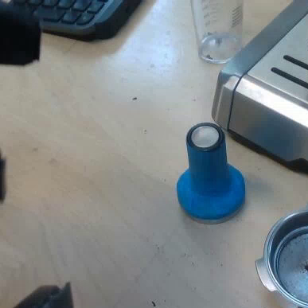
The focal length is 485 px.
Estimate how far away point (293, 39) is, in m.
0.370
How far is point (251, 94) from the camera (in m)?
0.348
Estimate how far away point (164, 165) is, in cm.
38.7
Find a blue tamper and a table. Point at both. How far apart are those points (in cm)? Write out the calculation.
Blue tamper: pixel (209, 179), depth ≈ 32.9 cm
Table: pixel (95, 238), depth ≈ 35.6 cm
Gap in the image plane ≈ 9.3 cm
Depth gap = 35.6 - 32.9 = 2.7 cm
Total distance = sqrt(gap in the image plane^2 + depth gap^2) = sqrt(9.3^2 + 2.7^2) = 9.7 cm
